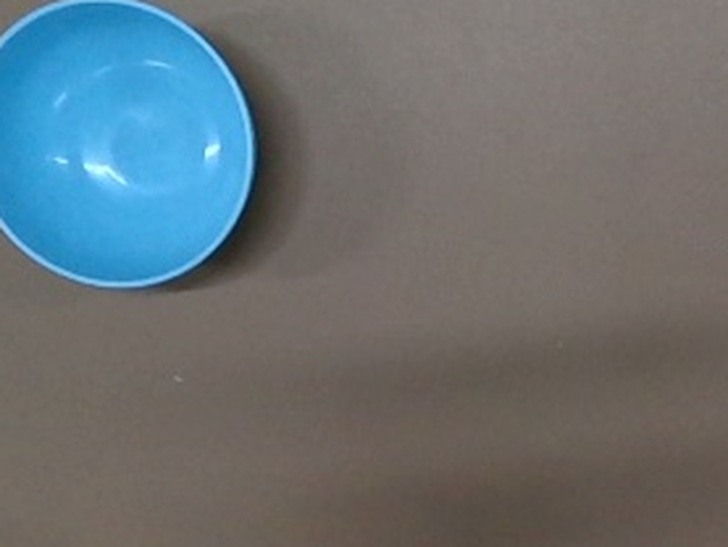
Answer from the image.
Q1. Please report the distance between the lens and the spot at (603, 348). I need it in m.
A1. 0.526 m

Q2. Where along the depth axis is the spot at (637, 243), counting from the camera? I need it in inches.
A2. 20.3 in

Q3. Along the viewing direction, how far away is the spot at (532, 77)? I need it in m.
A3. 0.515 m

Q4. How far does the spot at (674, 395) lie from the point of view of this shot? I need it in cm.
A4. 52.2 cm

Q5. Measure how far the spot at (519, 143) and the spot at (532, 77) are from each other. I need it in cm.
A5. 3.4 cm

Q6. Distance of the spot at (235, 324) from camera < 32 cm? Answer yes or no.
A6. no

